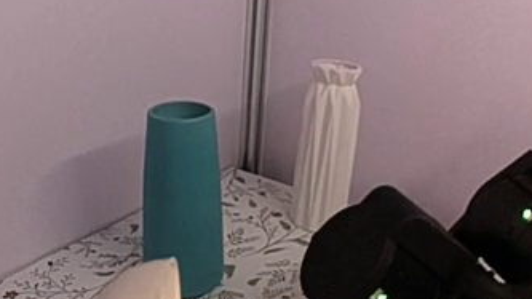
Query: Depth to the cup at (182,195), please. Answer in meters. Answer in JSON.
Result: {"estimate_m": 0.571}
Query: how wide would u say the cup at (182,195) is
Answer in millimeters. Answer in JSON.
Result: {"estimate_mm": 84}
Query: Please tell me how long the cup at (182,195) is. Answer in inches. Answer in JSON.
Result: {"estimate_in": 8.8}
